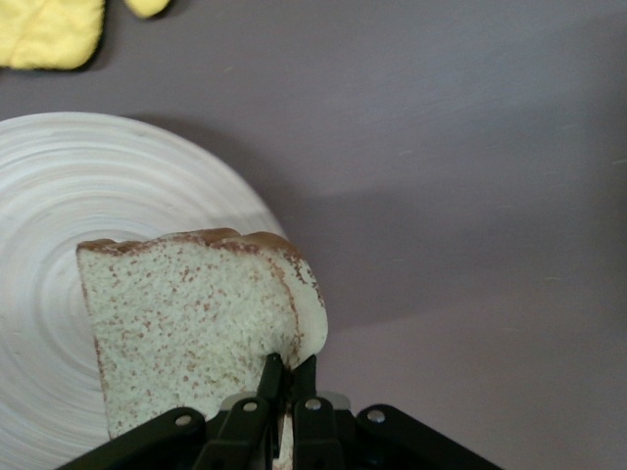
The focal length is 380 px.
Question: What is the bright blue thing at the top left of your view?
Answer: The thing at the top left is yellow, not bright blue.

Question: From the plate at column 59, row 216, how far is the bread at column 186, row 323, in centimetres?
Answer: Approx. 18.1 cm.

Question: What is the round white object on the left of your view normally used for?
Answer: It looks like a plate, which is normally used for holding or serving food.

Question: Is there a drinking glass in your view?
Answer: No, there isn't.

